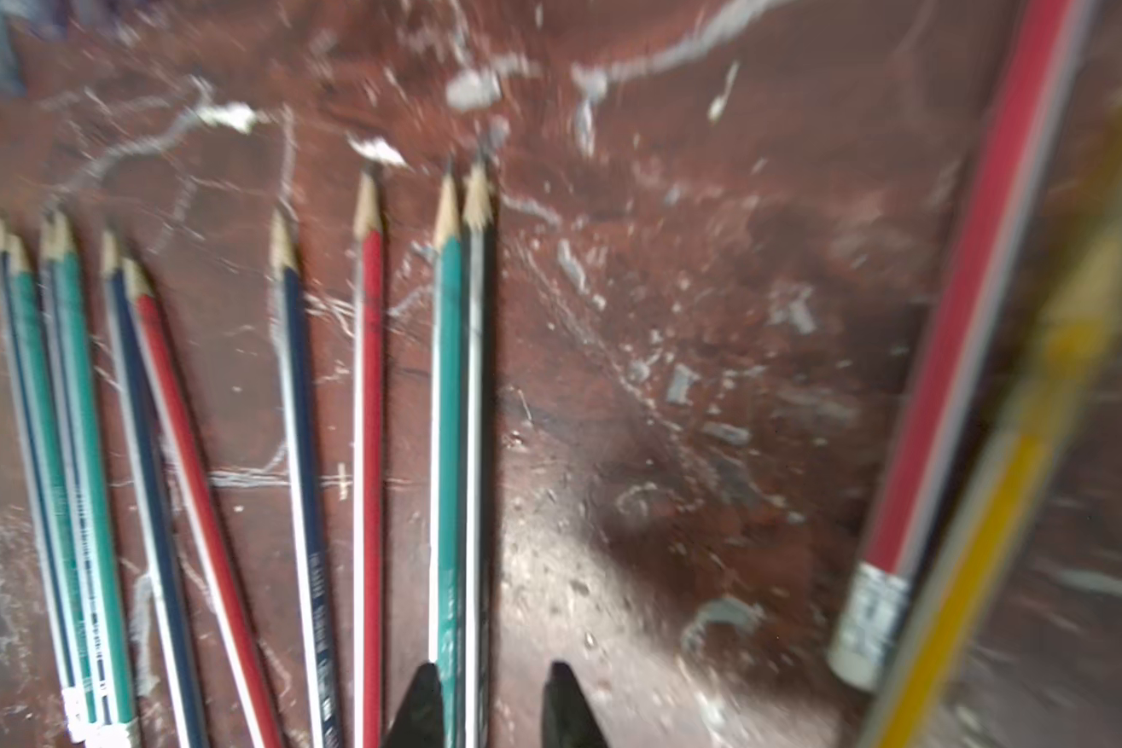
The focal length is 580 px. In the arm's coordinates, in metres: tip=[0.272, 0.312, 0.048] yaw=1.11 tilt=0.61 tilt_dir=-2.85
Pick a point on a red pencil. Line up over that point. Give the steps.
Red pencil: pixel (969, 321)
Where the gripper would land: (563, 606)
Gap right in the image ≈ 0.069 m
Gap up in the image ≈ 0.057 m
Image right, in the arm's axes = (cos(yaw), sin(yaw)) = (cos(1.11), sin(1.11)) = (0.445, 0.896)
Image up, in the arm's axes = (-sin(yaw), cos(yaw)) = (-0.896, 0.445)
Move = gap right × image right + gap up × image up = 0.069 × (0.445, 0.896) + 0.057 × (-0.896, 0.445) = (-0.020, 0.087) m
New position = tip + move = (0.272, 0.312) + (-0.020, 0.087) = (0.252, 0.399) m
Distance to move = √((-0.020)² + 0.087²) = 0.089 m
Already lined up (within 0.02 m)? 0.089 ≥ 0.02, so no
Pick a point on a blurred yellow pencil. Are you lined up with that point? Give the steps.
Blurred yellow pencil: pixel (993, 524)
Where the gripper would land: (563, 606)
Gap right in the image ≈ 0.072 m
Gap up in the image ≈ 0.029 m
Image right, in the arm's axes = (cos(yaw), sin(yaw)) = (cos(1.11), sin(1.11)) = (0.445, 0.896)
Image up, in the arm's axes = (-sin(yaw), cos(yaw)) = (-0.896, 0.445)
Move = gap right × image right + gap up × image up = 0.072 × (0.445, 0.896) + 0.029 × (-0.896, 0.445) = (0.006, 0.077) m
New position = tip + move = (0.272, 0.312) + (0.006, 0.077) = (0.278, 0.389) m
Distance to move = √(0.006² + 0.077²) = 0.077 m
Lined up (within 0.02 m)? 0.077 ≥ 0.02, so no
